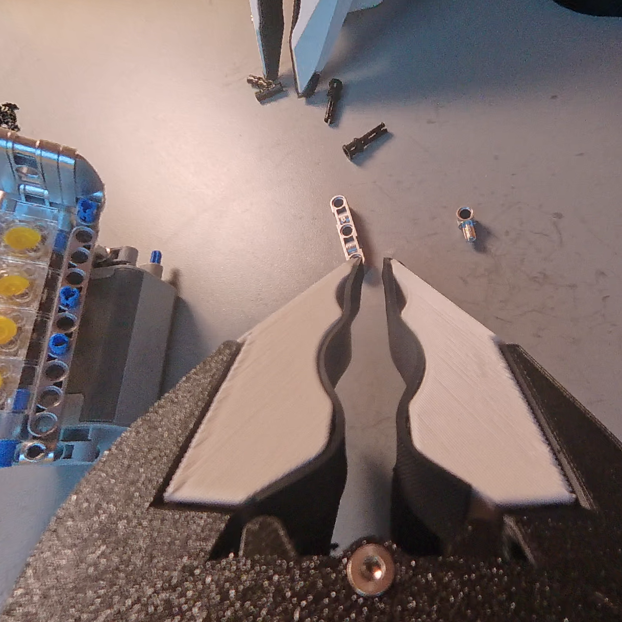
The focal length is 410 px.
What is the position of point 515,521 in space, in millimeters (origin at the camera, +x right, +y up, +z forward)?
(31, -32, 57)

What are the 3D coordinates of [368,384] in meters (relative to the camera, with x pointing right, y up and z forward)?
(0.024, -0.029, 0.162)

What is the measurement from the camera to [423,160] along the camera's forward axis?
0.190 m

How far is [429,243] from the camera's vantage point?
174 millimetres

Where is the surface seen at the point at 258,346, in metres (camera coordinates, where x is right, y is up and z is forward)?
(-0.011, -0.008, 0.099)

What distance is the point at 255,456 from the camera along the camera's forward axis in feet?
0.240

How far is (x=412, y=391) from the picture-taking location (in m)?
0.099

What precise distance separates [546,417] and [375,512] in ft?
0.301

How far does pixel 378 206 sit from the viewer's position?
190 mm

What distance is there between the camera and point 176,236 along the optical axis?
226 millimetres

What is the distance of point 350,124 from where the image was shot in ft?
0.701

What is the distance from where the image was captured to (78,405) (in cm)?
16.6

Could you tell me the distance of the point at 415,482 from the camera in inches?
2.79
